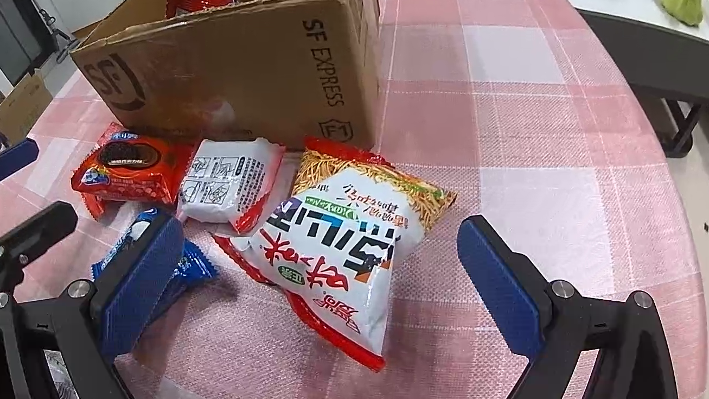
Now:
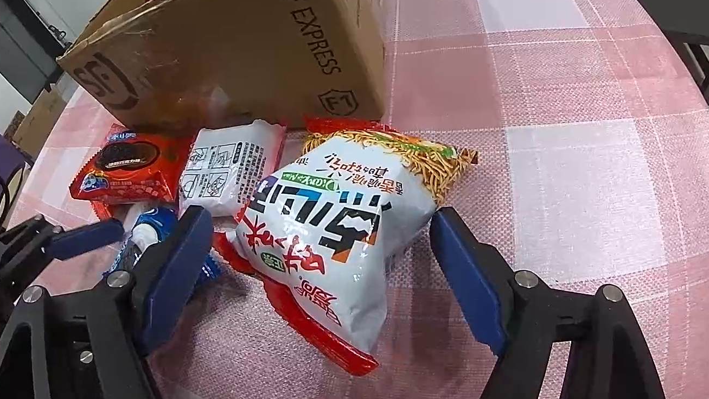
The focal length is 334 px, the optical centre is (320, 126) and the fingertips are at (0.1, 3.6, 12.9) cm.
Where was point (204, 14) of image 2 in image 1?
[231, 38]
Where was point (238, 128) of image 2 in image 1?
[241, 143]
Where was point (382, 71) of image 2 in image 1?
[376, 106]
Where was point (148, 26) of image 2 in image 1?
[172, 38]
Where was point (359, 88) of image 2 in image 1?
[357, 120]
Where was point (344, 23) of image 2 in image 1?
[356, 65]
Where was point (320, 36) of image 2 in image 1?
[332, 73]
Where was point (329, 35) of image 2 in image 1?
[340, 73]
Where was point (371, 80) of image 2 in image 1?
[369, 114]
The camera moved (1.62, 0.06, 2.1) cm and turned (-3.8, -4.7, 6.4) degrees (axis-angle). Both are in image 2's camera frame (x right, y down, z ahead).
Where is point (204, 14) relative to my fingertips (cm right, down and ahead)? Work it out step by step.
Same point in image 1: (231, 38)
Lens distortion: too large to triangulate
Estimated depth ~ 14.4 cm
Right of the camera ~ -5.5 cm
Down from the camera ~ -5.2 cm
From the fingertips = (right, down, depth) - fingertips = (-5.5, -5.2, 14.4) - (0.1, 3.6, 12.9) = (-5.6, -8.8, 1.5) cm
If I closed now, would that point be between the fingertips? no
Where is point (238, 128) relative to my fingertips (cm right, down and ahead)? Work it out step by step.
Same point in image 1: (241, 143)
Lens distortion: small
Corrected for the turn = (241, 143) rotated by (3.8, 4.7, -6.4) degrees = (271, 128)
Shift in x = 271 - 238 = 33 px
Pixels from centre = 271 - 320 = -49 px
Depth = (focal length * move right - pixels from centre * move ahead) / shift = (334 * 1.62 - (-49) * 2.1) / 33 = (541.08 - (-102.9)) / 33 = 643.98 / 33 = 19.5 cm
Right of the camera = (x - centre x) * depth / focal length = (238 - 320) * 19.5 / 334 = -4.8 cm
Down from the camera = (y - centre y) * depth / focal length = (128 - 126) * 19.5 / 334 = 0.1 cm
From the fingertips = (right, down, depth) - fingertips = (-4.8, 0.1, 19.5) - (0.1, 3.6, 12.9) = (-4.9, -3.5, 6.6) cm
If I closed now, would that point be between the fingertips? no
